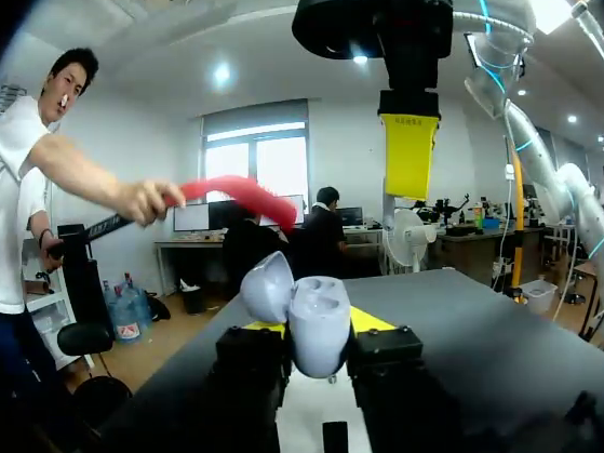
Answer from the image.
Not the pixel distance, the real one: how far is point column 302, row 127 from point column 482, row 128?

2.69 m.

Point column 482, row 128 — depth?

2.30 m.

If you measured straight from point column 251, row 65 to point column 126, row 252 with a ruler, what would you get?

2.50 m.

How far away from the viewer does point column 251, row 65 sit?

2.07 m.

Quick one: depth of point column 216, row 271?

2.96 m.

